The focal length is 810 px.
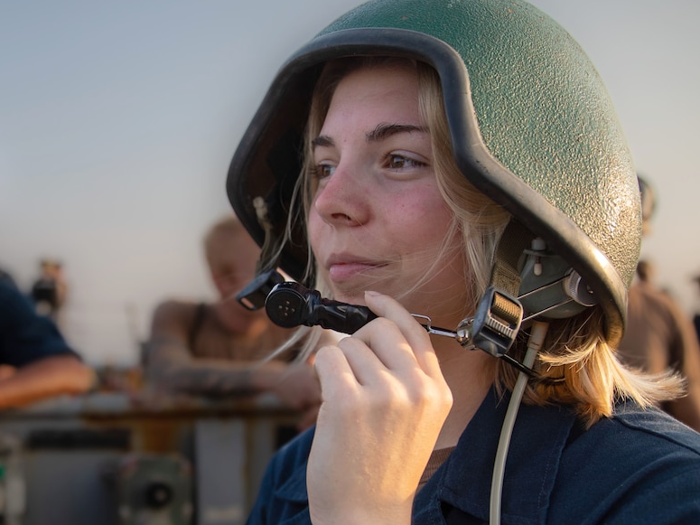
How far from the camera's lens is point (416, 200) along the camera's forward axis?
4.69ft

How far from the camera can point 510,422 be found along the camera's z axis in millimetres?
1388

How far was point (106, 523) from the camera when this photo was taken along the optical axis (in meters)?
3.33

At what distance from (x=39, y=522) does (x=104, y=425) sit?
471 millimetres

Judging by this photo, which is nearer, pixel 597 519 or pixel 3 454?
pixel 597 519

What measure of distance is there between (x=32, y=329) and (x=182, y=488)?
1027 mm

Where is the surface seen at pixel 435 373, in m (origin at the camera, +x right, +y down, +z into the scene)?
(0.13, 0.17, 1.25)

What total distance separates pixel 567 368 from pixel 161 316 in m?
3.00

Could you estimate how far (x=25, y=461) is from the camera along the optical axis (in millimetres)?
3264

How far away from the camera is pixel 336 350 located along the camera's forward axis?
4.12 feet

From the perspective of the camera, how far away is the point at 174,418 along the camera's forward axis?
135 inches

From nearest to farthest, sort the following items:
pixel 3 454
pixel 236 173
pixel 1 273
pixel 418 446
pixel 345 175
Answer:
pixel 418 446
pixel 345 175
pixel 236 173
pixel 3 454
pixel 1 273

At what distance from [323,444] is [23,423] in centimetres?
251

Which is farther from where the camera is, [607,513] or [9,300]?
[9,300]

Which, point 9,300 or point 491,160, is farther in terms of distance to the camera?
point 9,300

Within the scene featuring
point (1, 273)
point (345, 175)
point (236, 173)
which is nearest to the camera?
point (345, 175)

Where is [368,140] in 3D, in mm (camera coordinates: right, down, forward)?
(34, -222, 1475)

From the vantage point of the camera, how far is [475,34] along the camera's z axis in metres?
1.46

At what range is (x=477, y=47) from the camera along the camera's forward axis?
1.45 m

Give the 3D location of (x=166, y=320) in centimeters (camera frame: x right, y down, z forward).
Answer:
(-94, 30, 411)

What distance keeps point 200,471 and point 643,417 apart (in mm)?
2399

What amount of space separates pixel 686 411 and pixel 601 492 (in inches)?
114

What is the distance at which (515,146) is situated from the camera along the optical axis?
1.38m
